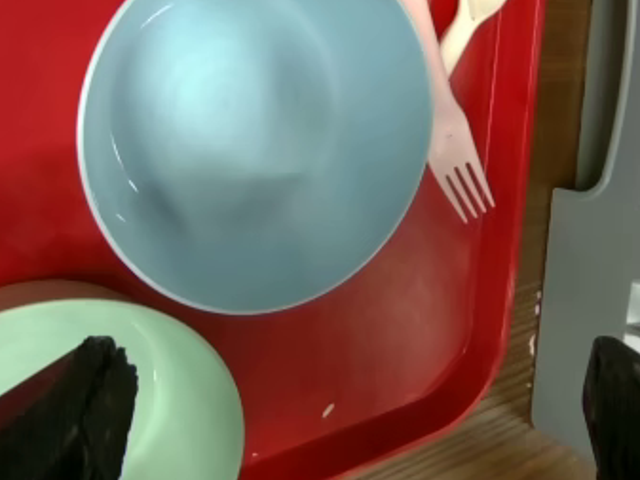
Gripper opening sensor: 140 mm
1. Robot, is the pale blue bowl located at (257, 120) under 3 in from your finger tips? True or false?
False.
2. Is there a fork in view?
Yes, there is a fork in view.
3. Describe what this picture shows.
A pale blue bowl, a light green bowl and a pink fork sit with other tableware in a red tray on a wooden surface, with dark gripper fingers at the edges.
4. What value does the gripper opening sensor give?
140 mm
